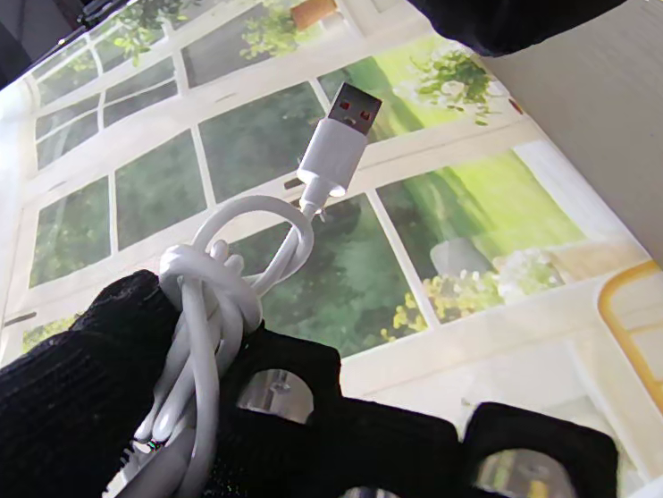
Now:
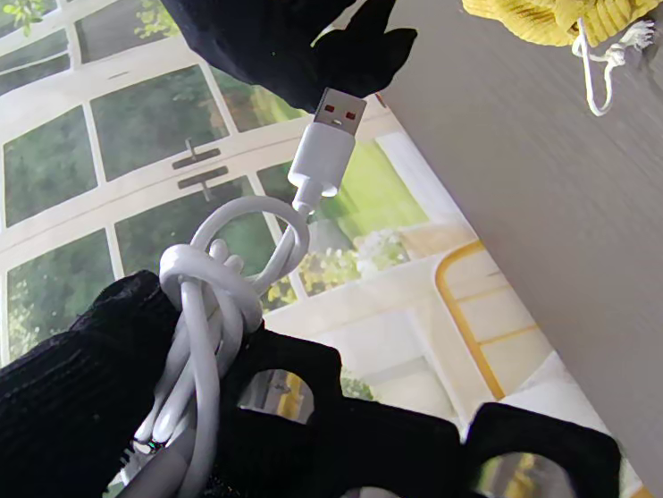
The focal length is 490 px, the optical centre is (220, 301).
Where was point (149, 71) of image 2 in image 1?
[257, 91]
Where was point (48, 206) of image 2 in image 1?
[158, 230]
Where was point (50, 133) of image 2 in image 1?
[159, 158]
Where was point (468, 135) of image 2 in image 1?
[644, 139]
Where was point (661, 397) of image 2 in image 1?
out of view
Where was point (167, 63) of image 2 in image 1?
[275, 82]
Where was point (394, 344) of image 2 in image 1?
[548, 380]
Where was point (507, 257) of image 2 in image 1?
out of view
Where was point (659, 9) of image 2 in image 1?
out of view
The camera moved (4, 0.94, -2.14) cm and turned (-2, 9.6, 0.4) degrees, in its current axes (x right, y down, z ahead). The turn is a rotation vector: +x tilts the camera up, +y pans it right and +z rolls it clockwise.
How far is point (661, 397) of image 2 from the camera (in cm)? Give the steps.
Same point in image 1: out of view, so can't triangulate
Estimated depth ≈ 33.7 cm
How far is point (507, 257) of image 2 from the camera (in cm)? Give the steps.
Same point in image 1: out of view, so can't triangulate
Estimated depth ≈ 48.5 cm
